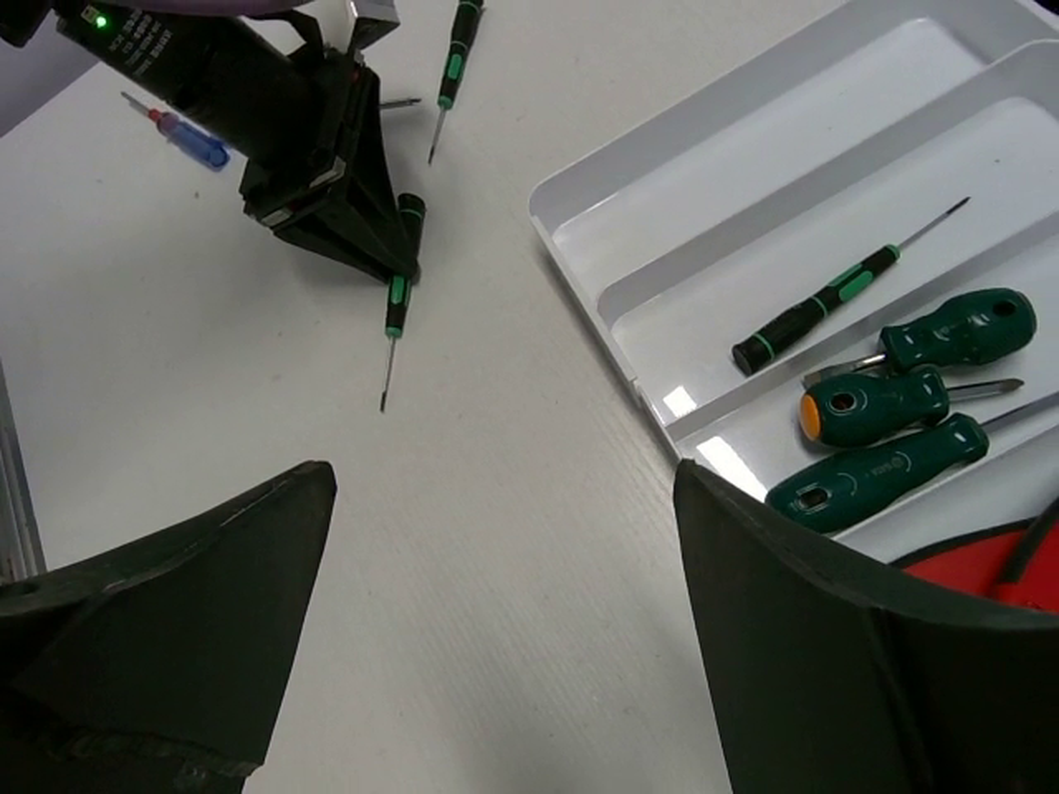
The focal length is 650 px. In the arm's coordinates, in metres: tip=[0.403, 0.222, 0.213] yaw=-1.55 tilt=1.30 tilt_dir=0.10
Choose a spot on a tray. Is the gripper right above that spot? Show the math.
Tray: pixel (778, 166)
Spot straight below the gripper: (621, 587)
Gap right in the picture ≈ 0.105 m
Gap up in the picture ≈ 0.232 m
Picture right, in the arm's axes = (cos(yaw), sin(yaw)) = (cos(-1.55), sin(-1.55)) = (0.021, -1.000)
Picture up, in the arm's axes = (-sin(yaw), cos(yaw)) = (1.000, 0.021)
Move = gap right · picture right + gap up · picture up = 0.105 · (0.021, -1.000) + 0.232 · (1.000, 0.021) = (0.234, -0.100) m
New position = tip + move = (0.403, 0.222) + (0.234, -0.100) = (0.637, 0.122) m
Length of the move = √(0.234² + (-0.100)²) = 0.254 m
Lined up (within 0.02 m)? 0.254 ≥ 0.02, so no
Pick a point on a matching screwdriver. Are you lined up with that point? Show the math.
Matching screwdriver: pixel (843, 288)
Spot straight below the gripper: (621, 587)
Gap right in the picture ≈ 0.122 m
Gap up in the picture ≈ 0.140 m
Picture right, in the arm's axes = (cos(yaw), sin(yaw)) = (cos(-1.55), sin(-1.55)) = (0.021, -1.000)
Picture up, in the arm's axes = (-sin(yaw), cos(yaw)) = (1.000, 0.021)
Move = gap right · picture right + gap up · picture up = 0.122 · (0.021, -1.000) + 0.140 · (1.000, 0.021) = (0.143, -0.119) m
New position = tip + move = (0.403, 0.222) + (0.143, -0.119) = (0.546, 0.103) m
Length of the move = √(0.143² + (-0.119)²) = 0.186 m
Lined up (within 0.02 m)? 0.186 ≥ 0.02, so no
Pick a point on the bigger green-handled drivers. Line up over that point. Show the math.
Bigger green-handled drivers: pixel (902, 463)
Spot straight below the gripper: (621, 587)
Gap right in the picture ≈ 0.128 m
Gap up in the picture ≈ 0.043 m
Picture right, in the arm's axes = (cos(yaw), sin(yaw)) = (cos(-1.55), sin(-1.55)) = (0.021, -1.000)
Picture up, in the arm's axes = (-sin(yaw), cos(yaw)) = (1.000, 0.021)
Move = gap right · picture right + gap up · picture up = 0.128 · (0.021, -1.000) + 0.043 · (1.000, 0.021) = (0.046, -0.127) m
New position = tip + move = (0.403, 0.222) + (0.046, -0.127) = (0.449, 0.095) m
Length of the move = √(0.046² + (-0.127)²) = 0.135 m
Already lined up (within 0.02 m)? 0.135 ≥ 0.02, so no
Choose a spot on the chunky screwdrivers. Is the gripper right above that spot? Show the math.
Chunky screwdrivers: pixel (960, 326)
Spot straight below the gripper: (621, 587)
Gap right in the picture ≈ 0.163 m
Gap up in the picture ≈ 0.104 m
Picture right, in the arm's axes = (cos(yaw), sin(yaw)) = (cos(-1.55), sin(-1.55)) = (0.021, -1.000)
Picture up, in the arm's axes = (-sin(yaw), cos(yaw)) = (1.000, 0.021)
Move = gap right · picture right + gap up · picture up = 0.163 · (0.021, -1.000) + 0.104 · (1.000, 0.021) = (0.107, -0.161) m
New position = tip + move = (0.403, 0.222) + (0.107, -0.161) = (0.510, 0.061) m
Length of the move = √(0.107² + (-0.161)²) = 0.193 m
Lined up (within 0.02 m)? 0.193 ≥ 0.02, so no
